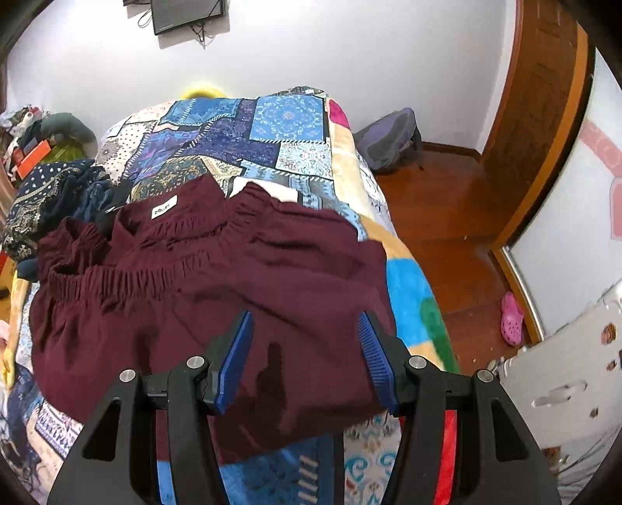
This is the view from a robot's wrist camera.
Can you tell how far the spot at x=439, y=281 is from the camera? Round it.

The depth of the spot at x=439, y=281 is 86 cm.

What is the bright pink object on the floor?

A clog-style shoe

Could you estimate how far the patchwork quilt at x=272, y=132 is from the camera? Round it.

The range from the camera to the patchwork quilt at x=272, y=132 is 55 cm.

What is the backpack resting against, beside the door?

The bed

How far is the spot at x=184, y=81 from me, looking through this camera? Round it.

The z-distance from the camera to the spot at x=184, y=81 is 97 cm.

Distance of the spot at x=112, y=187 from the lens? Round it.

The camera sees the spot at x=112, y=187 at a depth of 39 cm.

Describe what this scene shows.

A gripper with two black jaws and blue pads is held over a bed in a room with white walls and a reddish-brown floor. A maroon garment is spread out on the colorful bedding, with a pile of clothes to the left. An open wooden doorway is on the right.

